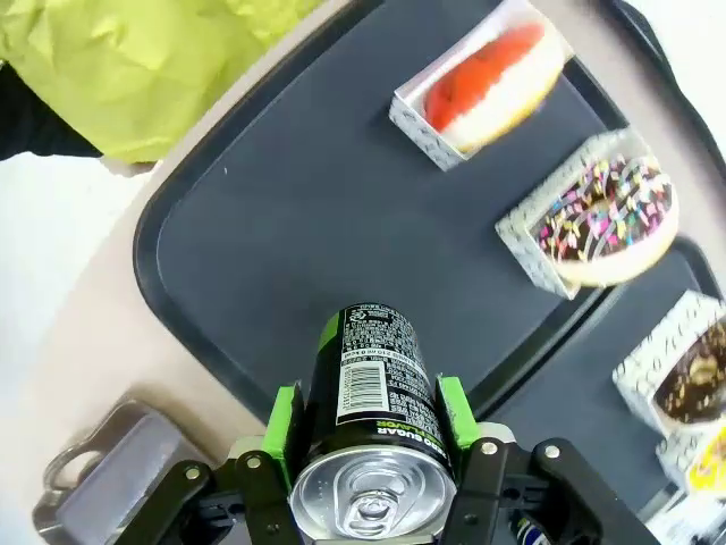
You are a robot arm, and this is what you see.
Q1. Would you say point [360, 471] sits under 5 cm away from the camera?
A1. no

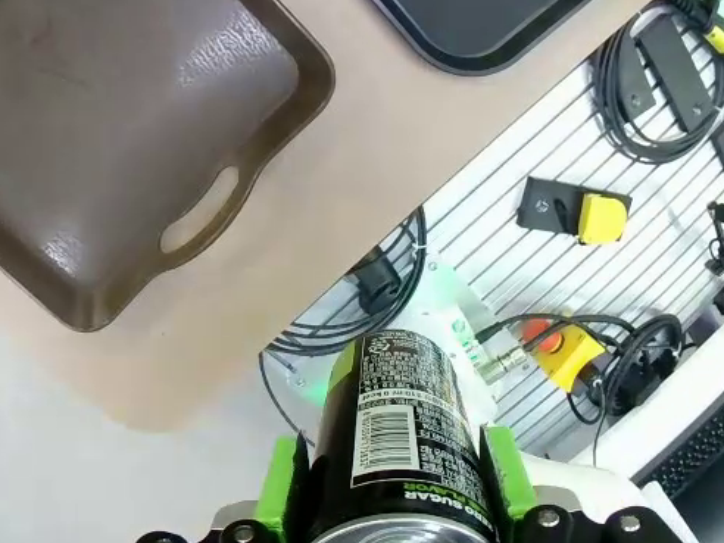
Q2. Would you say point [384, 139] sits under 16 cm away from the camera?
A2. no

